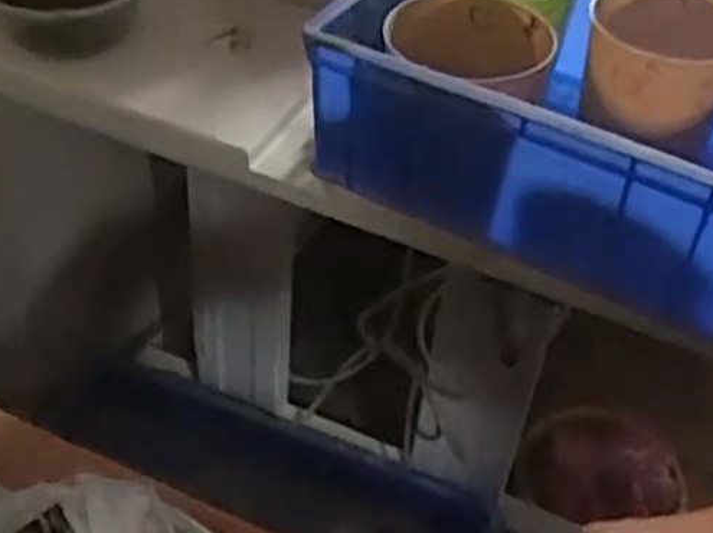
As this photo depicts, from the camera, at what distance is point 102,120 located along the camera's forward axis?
80.4cm

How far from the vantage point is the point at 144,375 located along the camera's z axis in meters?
1.268

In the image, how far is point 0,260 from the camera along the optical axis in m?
1.121

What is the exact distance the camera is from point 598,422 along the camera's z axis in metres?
1.322

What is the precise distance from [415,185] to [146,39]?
300mm

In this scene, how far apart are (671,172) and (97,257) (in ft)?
2.594

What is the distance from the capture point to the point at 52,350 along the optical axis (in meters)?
1.210

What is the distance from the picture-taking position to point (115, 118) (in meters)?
0.799

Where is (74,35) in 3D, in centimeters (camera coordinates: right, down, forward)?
(-22.7, -18.6, 80.5)

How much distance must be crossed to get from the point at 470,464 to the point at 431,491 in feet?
0.431

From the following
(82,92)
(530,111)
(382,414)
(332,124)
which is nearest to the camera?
(530,111)

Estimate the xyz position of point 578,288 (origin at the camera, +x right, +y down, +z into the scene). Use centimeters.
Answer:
(14.9, 1.5, 66.5)

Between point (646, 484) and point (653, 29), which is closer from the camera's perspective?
point (653, 29)

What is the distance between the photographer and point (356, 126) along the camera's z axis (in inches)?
26.87

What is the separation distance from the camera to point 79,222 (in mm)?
1152

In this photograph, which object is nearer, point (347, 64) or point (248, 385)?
point (347, 64)

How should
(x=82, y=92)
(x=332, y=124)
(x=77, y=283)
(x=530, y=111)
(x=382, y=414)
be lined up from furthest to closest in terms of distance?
(x=382, y=414) → (x=77, y=283) → (x=82, y=92) → (x=332, y=124) → (x=530, y=111)

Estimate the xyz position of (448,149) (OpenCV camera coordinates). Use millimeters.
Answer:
(61, -78, 659)

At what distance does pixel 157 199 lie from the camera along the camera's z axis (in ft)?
3.895

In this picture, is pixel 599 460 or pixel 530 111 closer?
pixel 530 111

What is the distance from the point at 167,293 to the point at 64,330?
5.37 inches

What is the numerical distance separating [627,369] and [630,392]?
0.114 feet

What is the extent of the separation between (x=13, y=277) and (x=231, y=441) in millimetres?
320
